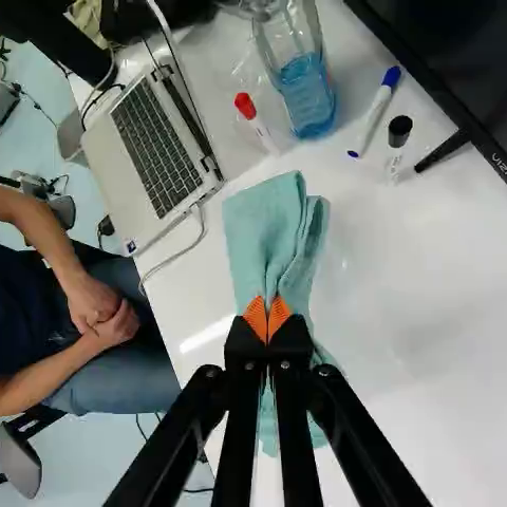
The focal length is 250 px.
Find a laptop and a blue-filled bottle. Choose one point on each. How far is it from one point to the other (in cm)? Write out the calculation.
Laptop: pixel (148, 152), depth ≈ 46.1 cm
Blue-filled bottle: pixel (287, 29), depth ≈ 23.6 cm
Gap in the image plane ≈ 23.6 cm
Depth gap = 46.1 - 23.6 = 22.5 cm
Total distance = √(gap in the image plane² + depth gap²) = √(23.6² + 22.5²) = 32.6 cm
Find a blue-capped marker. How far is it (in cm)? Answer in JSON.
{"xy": [383, 95], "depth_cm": 32.1}
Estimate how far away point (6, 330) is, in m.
0.579
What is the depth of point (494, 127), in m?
0.220
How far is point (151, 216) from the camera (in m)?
0.443
